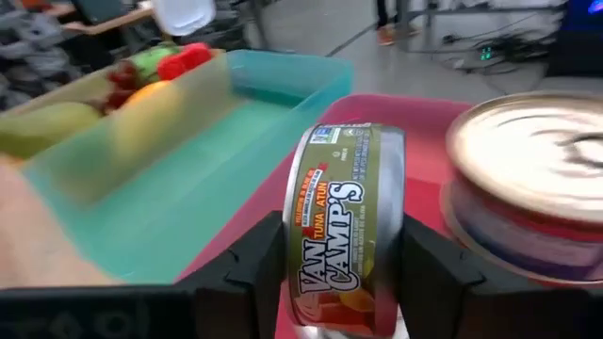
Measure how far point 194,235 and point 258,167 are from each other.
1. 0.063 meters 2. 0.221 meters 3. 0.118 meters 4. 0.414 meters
1.
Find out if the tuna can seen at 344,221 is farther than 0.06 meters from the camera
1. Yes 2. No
1.
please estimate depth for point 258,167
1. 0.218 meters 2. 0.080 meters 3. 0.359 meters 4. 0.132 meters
1.
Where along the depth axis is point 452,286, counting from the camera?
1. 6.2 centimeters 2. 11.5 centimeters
1.
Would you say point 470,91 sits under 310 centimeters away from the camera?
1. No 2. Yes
2.
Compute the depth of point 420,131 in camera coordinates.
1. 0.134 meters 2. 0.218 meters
2.
